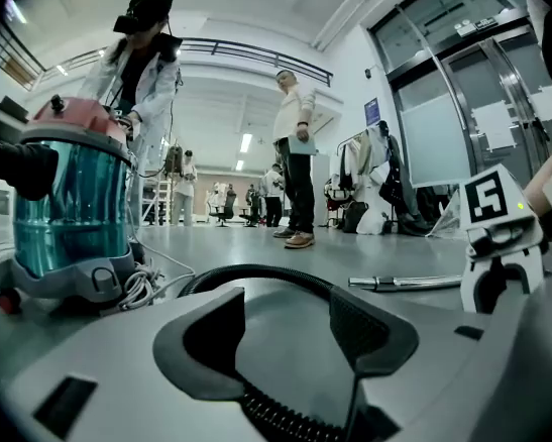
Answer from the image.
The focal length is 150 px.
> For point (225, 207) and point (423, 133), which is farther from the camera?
point (225, 207)
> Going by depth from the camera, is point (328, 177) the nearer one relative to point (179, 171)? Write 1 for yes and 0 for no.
0
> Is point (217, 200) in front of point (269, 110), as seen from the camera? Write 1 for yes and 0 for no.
0
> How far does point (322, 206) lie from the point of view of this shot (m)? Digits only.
2.99
